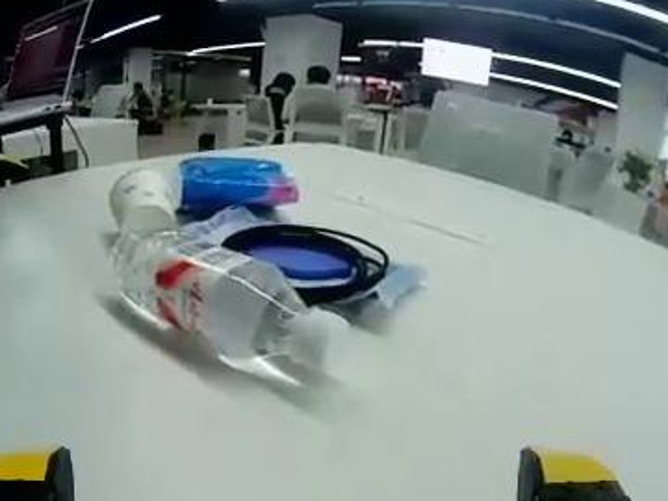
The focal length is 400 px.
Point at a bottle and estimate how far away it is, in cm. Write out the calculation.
Location: (212, 292)
Endpoints: (202, 338), (247, 257)
Size in the image = √((247 − 202)² + (338 − 257)²) = 93 px
True size ≈ 5.4 cm
Distance = focal length × true size / size in the image = 400 × 5.4 / 93 = 23.2 cm
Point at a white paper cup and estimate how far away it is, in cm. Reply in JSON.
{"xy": [143, 203], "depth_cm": 33.6}
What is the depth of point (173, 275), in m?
0.23
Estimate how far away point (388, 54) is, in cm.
329.5
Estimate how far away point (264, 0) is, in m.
4.45
